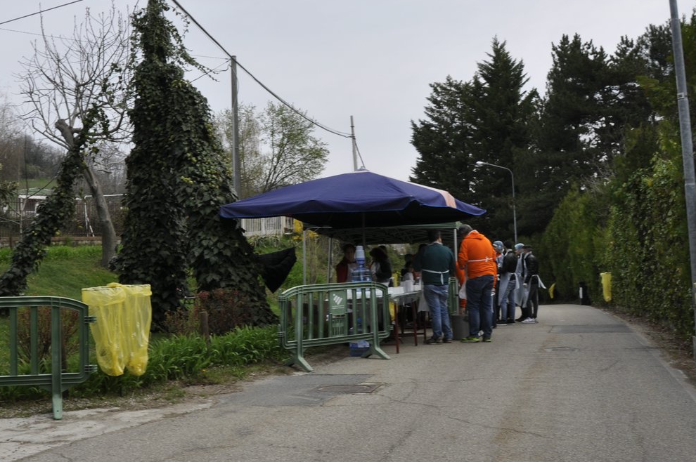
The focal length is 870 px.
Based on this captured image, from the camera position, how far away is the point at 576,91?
53.9 meters

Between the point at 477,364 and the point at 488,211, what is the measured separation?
45.9 meters

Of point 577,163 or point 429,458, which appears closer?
point 429,458

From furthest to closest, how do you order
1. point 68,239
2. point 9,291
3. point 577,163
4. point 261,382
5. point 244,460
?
point 577,163
point 68,239
point 9,291
point 261,382
point 244,460

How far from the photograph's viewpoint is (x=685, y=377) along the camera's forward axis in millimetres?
10411

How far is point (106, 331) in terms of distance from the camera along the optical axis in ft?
27.9

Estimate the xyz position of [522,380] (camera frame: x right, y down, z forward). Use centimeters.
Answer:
(192, 166, 998)

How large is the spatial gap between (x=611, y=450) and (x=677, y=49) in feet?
22.0

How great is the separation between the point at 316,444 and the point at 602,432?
2.30 metres

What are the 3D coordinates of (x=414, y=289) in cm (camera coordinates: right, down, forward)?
(111, 98, 1496)

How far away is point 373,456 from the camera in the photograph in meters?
6.35

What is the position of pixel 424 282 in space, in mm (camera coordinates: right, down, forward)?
(1203, 815, 14099)

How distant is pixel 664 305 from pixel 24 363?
11.0 meters

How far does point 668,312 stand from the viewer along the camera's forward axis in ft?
49.1

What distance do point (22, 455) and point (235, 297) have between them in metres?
6.75

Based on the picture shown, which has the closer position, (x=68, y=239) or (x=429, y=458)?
(x=429, y=458)

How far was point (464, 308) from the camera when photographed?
1640cm

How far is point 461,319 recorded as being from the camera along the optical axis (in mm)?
14959

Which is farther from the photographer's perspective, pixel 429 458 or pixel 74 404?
pixel 74 404

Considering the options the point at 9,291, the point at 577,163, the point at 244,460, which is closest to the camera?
the point at 244,460

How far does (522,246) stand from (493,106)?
128 feet

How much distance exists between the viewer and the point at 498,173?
58891mm

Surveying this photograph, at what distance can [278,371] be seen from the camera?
431 inches
